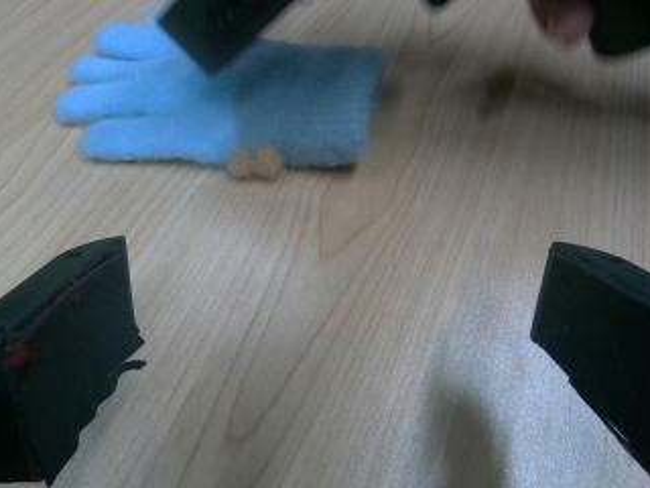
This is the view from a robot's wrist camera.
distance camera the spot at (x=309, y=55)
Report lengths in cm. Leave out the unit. 16.8
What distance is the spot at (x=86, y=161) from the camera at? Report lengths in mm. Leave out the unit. 158
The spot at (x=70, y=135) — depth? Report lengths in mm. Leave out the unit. 166
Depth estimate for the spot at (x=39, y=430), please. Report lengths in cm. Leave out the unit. 6.2
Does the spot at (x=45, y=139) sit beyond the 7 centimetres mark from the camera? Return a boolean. True
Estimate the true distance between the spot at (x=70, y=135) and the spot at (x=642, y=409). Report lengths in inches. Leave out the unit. 7.5
